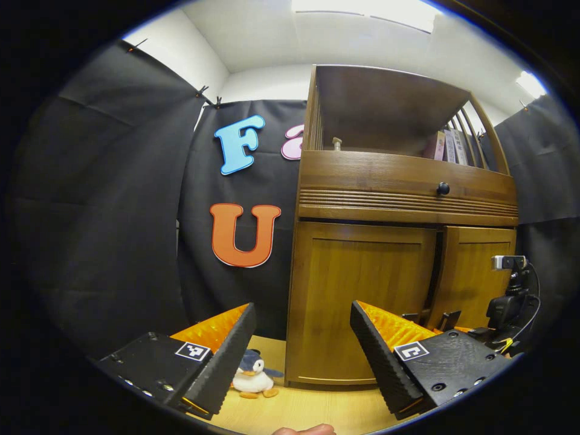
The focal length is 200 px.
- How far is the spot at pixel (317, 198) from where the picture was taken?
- About 0.320 meters from the camera.
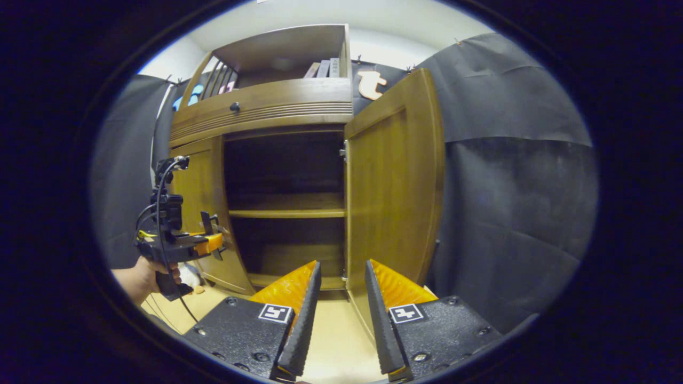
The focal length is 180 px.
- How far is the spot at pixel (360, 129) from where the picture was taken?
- About 0.247 meters from the camera.
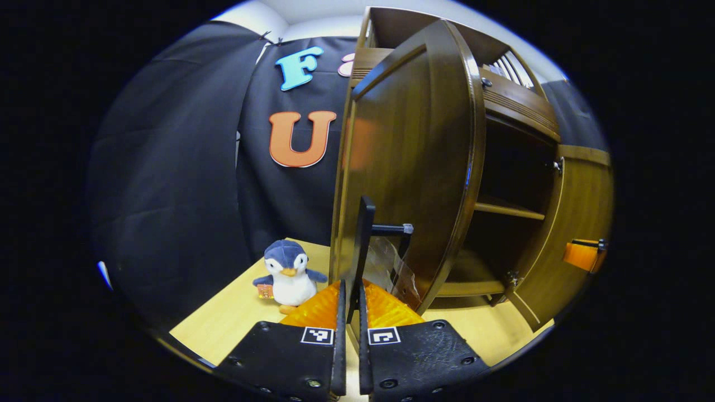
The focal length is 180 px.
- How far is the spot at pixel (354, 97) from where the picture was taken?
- About 0.232 meters from the camera.
